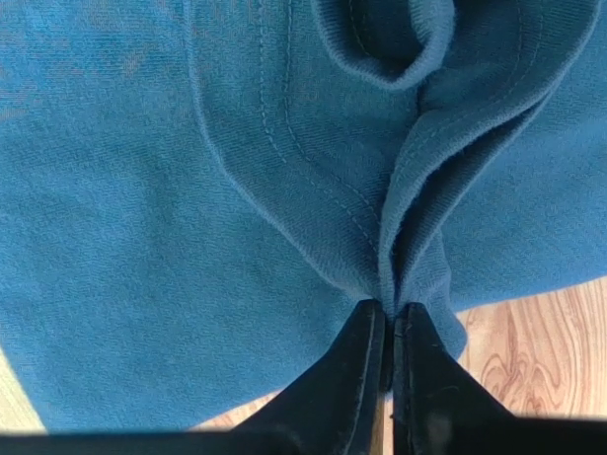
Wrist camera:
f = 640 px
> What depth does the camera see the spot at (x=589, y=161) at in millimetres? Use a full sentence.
The distance between the lens and the spot at (x=589, y=161) is 188 mm.
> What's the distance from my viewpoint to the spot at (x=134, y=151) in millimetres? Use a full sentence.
From where the picture was taken, the spot at (x=134, y=151) is about 168 mm away.
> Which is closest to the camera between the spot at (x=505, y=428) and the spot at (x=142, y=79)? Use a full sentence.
In the comparison between the spot at (x=505, y=428) and the spot at (x=142, y=79), the closer to the camera is the spot at (x=505, y=428).
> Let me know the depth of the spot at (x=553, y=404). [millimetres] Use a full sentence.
The range from the camera to the spot at (x=553, y=404) is 243 mm.
